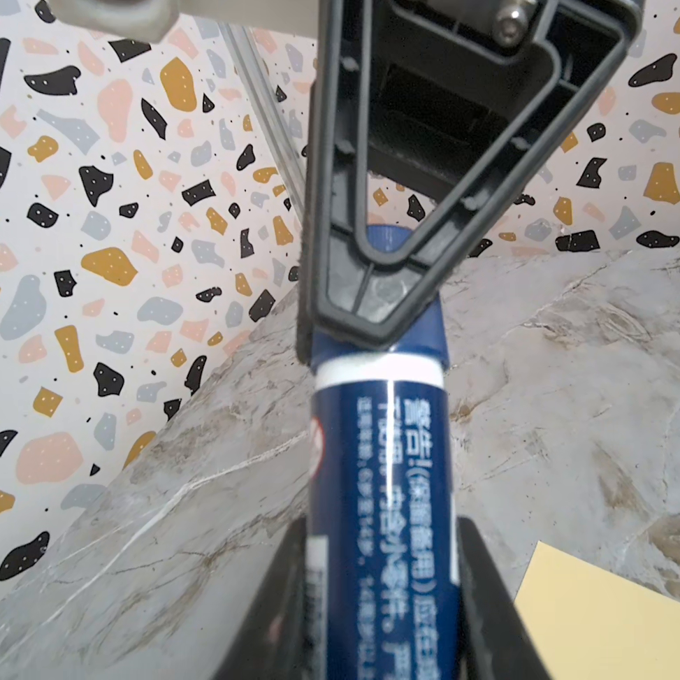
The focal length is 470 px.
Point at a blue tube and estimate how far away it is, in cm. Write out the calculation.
Location: (381, 555)
Edge pixels: (309, 489), (451, 489)
Span in the image = 451 - 309 = 142 px
Actual span ≈ 2.2 cm
Distance from the camera = focal length × actual span / span in the image = 470 × 2.2 / 142 = 7.3 cm
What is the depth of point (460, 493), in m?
0.382
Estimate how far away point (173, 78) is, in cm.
63.4
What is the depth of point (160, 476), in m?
0.511
